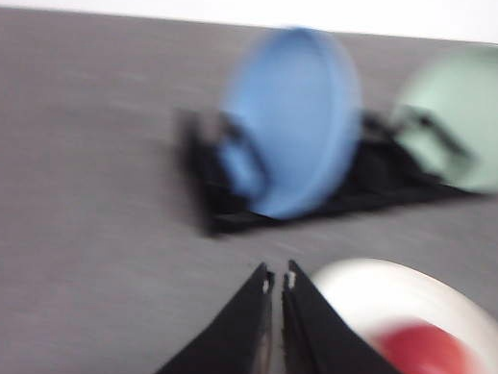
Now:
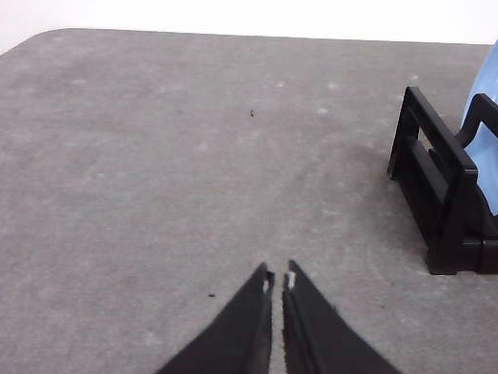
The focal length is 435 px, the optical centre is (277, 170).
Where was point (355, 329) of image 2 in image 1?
[157, 287]
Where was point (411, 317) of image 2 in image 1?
[192, 273]
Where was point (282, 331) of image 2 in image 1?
on the gripper
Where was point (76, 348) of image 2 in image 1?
out of view
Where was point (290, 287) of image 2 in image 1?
on the gripper
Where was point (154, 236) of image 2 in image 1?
[2, 244]
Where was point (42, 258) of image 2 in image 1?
out of view
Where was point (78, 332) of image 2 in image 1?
out of view
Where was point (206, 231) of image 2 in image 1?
[45, 234]
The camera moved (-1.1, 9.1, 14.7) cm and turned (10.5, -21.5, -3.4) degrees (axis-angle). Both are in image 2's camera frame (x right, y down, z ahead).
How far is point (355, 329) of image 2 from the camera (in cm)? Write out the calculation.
Same point in image 1: (157, 287)
Lens distortion: small
With the camera's turn undone = (157, 287) rotated by (-10.5, 21.5, 3.4) degrees = (312, 370)
Disparity in x = 312 − 355 = -43 px
Pixels from centre = 312 − 277 = 35 px
Depth = (focal length × move right − pixels from centre × move ahead) / disparity = (435 × (-1.1) − 35 × 14.7) / (-43) = (-478.5 − 514.5) / (-43) = -993 / (-43) = 23.1 cm
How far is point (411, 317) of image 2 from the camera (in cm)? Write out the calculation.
Same point in image 1: (192, 273)
Lens distortion: small
With the camera's turn undone = (192, 273) rotated by (-10.5, 21.5, 3.4) degrees = (349, 361)
Disparity in x = 349 − 411 = -62 px
Pixels from centre = 349 − 277 = 72 px
Depth = (focal length × move right − pixels from centre × move ahead) / disparity = (435 × (-1.1) − 72 × 14.7) / (-62) = (-478.5 − 1058.4) / (-62) = -1536.9 / (-62) = 24.8 cm
